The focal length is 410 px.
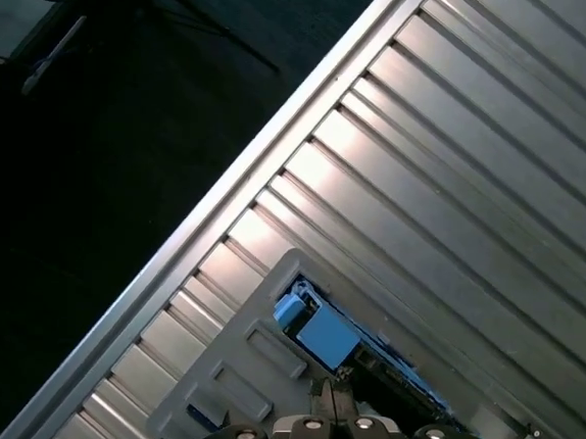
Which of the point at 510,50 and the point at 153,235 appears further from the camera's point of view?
the point at 153,235

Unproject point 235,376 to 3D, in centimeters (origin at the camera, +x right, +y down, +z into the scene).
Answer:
(-4.9, 13.3, 34.1)

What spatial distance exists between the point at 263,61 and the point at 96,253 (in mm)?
733

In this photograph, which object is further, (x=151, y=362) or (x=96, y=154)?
(x=96, y=154)

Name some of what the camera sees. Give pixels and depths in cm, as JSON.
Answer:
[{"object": "disk", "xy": [328, 339], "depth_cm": 20.1}]

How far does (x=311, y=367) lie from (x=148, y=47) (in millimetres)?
1149

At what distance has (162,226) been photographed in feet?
3.792

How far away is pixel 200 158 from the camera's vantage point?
3.827 ft

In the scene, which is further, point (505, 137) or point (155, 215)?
point (155, 215)

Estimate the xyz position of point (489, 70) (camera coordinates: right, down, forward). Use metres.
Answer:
(0.182, -0.137, 0.367)

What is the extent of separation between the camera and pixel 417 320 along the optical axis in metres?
0.357

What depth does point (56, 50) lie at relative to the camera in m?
0.973

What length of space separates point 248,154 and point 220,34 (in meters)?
0.960

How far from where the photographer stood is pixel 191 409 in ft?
1.065

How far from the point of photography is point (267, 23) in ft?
3.924

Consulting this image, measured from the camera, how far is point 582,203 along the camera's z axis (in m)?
0.359

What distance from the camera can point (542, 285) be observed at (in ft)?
1.167

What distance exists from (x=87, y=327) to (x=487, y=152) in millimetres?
1147
